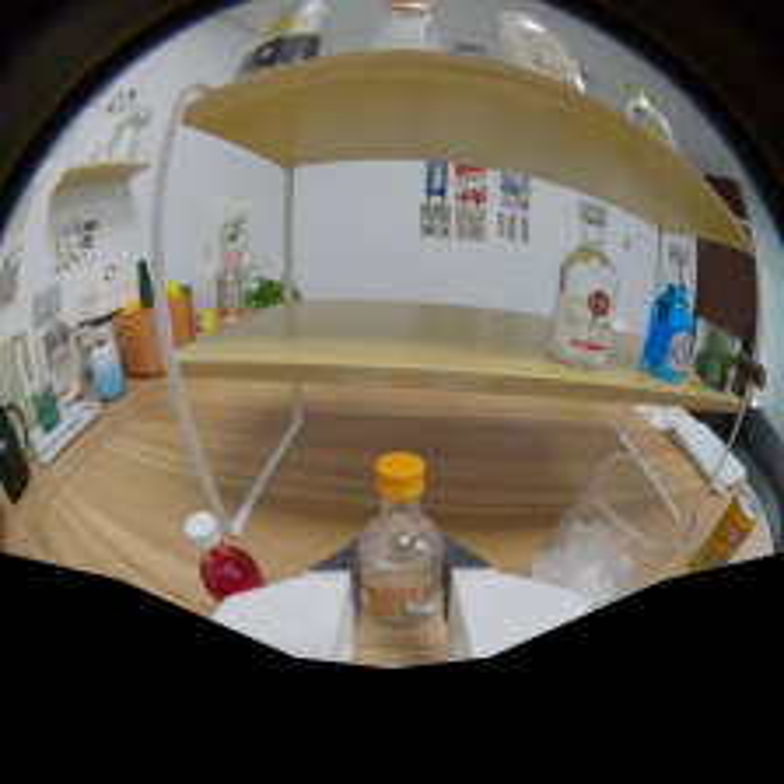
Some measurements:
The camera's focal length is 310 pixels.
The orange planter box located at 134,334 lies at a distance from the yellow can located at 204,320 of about 17 cm.
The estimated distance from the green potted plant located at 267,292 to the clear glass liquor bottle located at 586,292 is 133 cm.
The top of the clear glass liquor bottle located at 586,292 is 25 cm above the table.
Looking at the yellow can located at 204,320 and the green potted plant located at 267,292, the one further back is the green potted plant.
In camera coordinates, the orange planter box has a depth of 45 cm.
